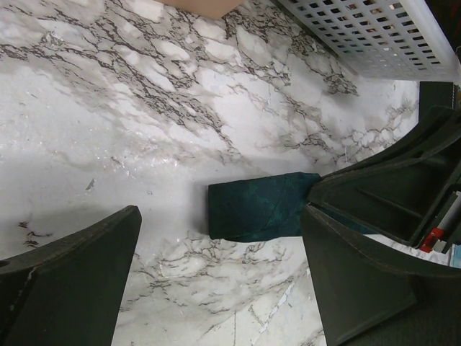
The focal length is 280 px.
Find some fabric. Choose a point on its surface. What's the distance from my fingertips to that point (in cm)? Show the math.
Where the fingertips would meet: at (220, 212), depth ~ 14.9 cm
Fabric: at (260, 209), depth ~ 20.7 cm
Ahead = object depth - fingertip depth = 20.7 - 14.9 = 5.8 cm
Right of the fingertips ~ 2.7 cm
Down from the fingertips ~ 0.5 cm
Total distance = sqrt(ahead**2 + right**2 + down**2) = sqrt(5.8**2 + 2.7**2 + 0.5**2) = 6.4 cm
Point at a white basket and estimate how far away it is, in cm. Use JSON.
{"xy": [387, 39], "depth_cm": 22.8}
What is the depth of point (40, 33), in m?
0.141
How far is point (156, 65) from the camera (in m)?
0.179
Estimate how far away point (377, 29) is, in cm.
21.8
